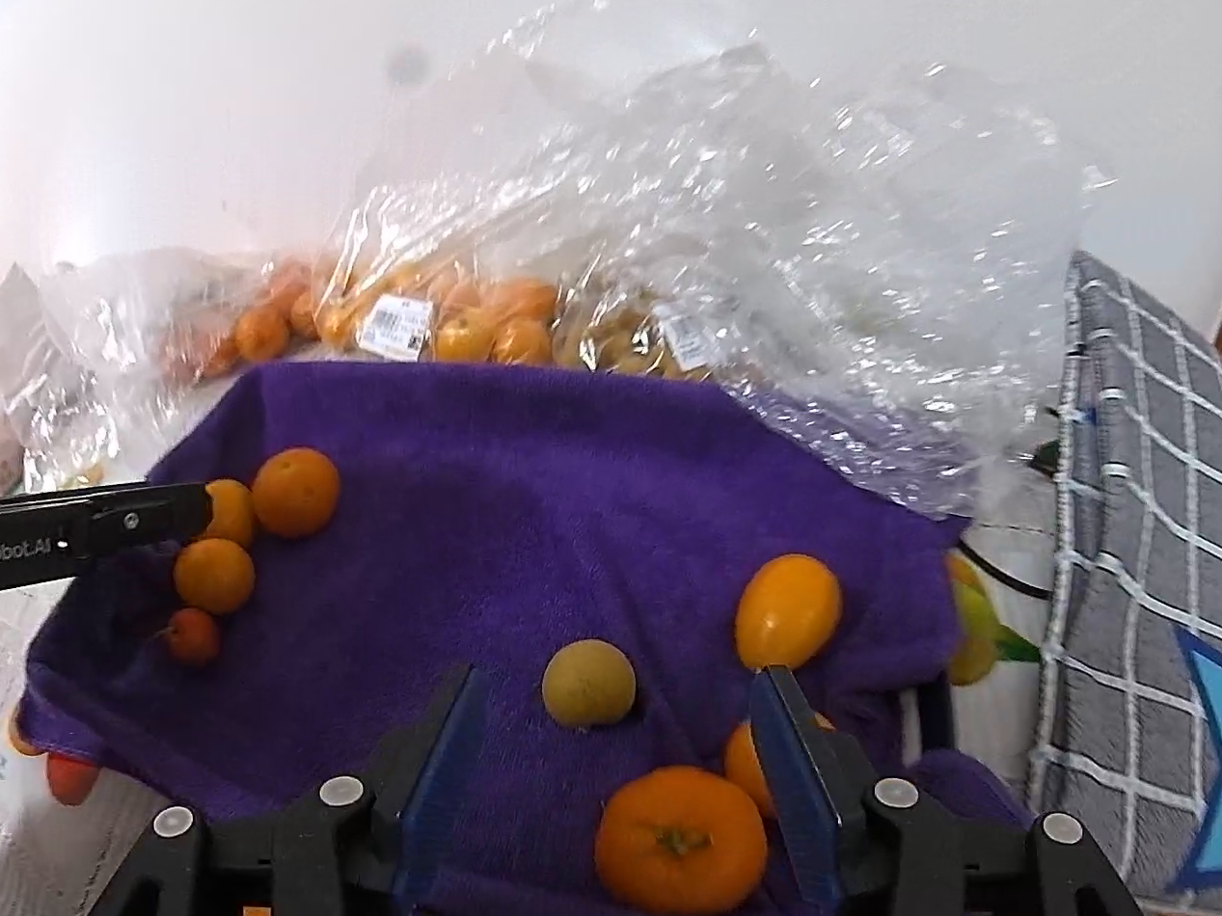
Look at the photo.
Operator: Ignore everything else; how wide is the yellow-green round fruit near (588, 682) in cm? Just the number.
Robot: 2.8
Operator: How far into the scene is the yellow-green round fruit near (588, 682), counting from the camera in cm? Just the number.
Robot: 16.6
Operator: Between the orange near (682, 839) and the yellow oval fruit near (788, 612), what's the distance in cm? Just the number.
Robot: 8.0
